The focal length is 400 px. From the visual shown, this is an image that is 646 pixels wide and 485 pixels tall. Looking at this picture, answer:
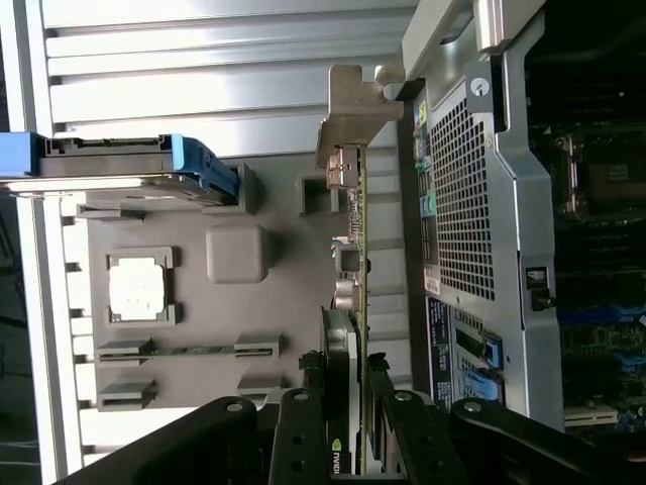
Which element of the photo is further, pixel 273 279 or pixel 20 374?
pixel 20 374

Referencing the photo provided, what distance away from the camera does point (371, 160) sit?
0.342 m

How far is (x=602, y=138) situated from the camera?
1.069 ft

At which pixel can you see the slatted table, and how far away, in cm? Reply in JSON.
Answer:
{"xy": [202, 91], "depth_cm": 33.9}

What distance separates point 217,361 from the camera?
33.8 centimetres

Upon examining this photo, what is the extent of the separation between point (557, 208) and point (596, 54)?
12.6cm

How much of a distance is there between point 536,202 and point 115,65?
34.6 centimetres

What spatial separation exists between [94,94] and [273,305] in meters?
0.238

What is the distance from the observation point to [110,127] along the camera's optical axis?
340mm

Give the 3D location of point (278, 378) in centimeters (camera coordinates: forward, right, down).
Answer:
(33.2, -3.7, 11.0)

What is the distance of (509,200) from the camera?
180 millimetres

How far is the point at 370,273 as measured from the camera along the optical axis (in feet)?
1.126

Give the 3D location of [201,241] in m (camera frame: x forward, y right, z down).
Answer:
(0.335, -0.102, -0.005)

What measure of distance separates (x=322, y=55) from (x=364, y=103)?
246 mm

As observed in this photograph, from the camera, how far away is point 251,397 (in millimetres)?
320

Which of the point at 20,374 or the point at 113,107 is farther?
the point at 20,374

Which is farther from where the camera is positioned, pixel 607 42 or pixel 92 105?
pixel 92 105

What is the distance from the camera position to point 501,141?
0.623 feet
